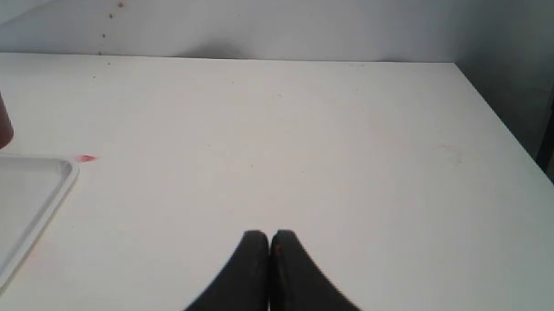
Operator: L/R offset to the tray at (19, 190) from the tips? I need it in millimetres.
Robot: Left by 226 mm
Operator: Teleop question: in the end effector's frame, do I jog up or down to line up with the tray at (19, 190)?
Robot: Down
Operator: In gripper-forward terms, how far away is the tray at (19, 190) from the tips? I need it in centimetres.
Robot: ~28.9 cm
